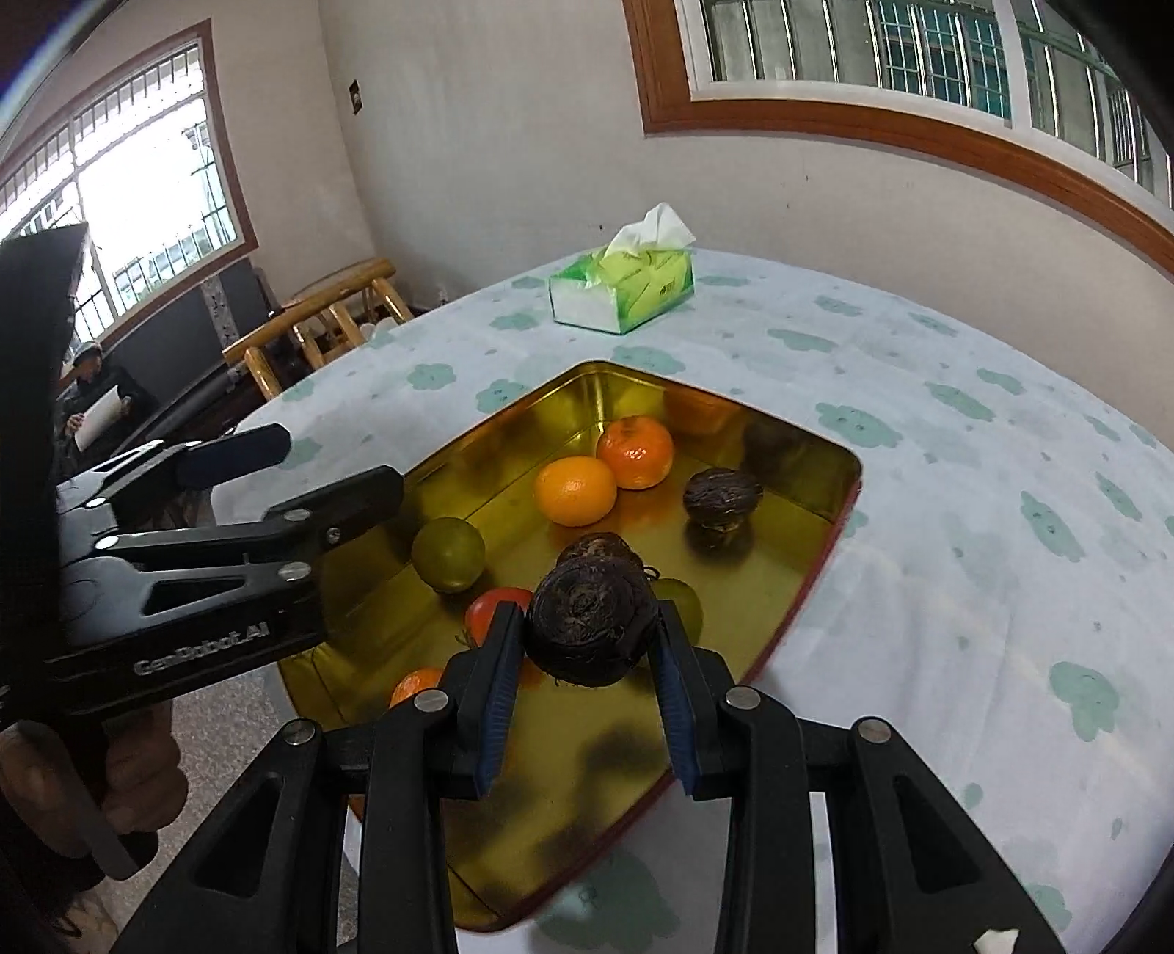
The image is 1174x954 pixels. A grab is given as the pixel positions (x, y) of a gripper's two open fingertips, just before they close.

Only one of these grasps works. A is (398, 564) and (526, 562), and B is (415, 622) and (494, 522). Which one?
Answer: B

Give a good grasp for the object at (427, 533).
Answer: [[412, 582], [503, 557]]

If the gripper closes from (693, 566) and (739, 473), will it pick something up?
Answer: No

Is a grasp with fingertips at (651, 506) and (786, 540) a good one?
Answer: Yes

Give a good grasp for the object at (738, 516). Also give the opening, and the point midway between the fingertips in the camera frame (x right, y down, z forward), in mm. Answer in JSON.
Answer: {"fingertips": [[658, 495], [783, 541]], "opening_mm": 70, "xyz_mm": [68, 9, 220]}

